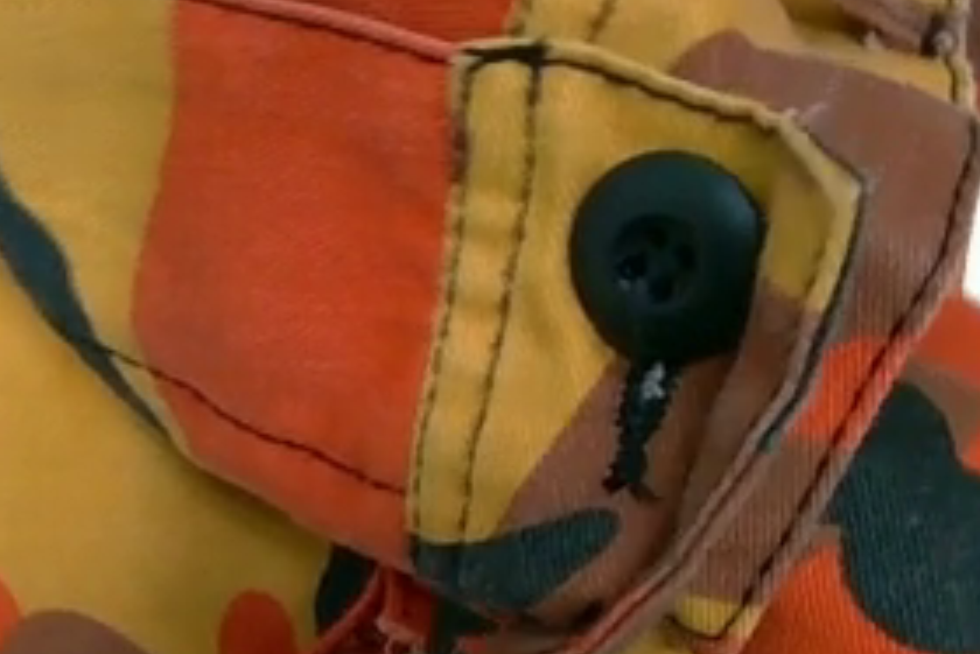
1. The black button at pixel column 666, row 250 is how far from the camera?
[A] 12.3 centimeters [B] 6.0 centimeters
[A]
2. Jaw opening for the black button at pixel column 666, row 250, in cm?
1.6 centimeters
